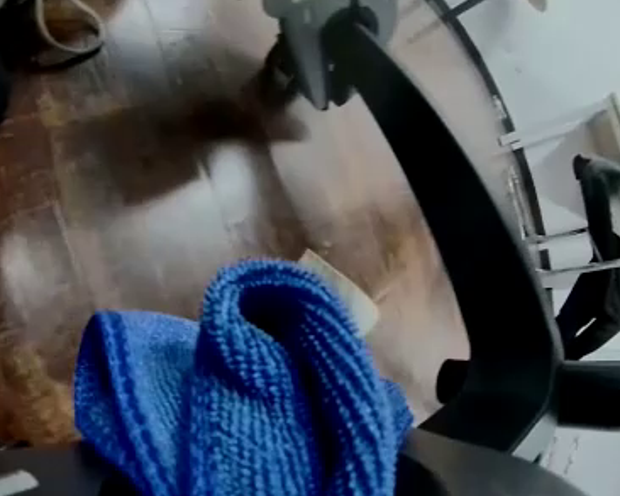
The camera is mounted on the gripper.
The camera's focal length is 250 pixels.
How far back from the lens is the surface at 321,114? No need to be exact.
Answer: The surface at 321,114 sits about 280 mm away.
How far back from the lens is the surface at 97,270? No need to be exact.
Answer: The surface at 97,270 sits about 120 mm away.
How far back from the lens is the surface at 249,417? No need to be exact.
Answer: The surface at 249,417 sits about 61 mm away.
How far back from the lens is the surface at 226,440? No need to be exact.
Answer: The surface at 226,440 sits about 55 mm away.
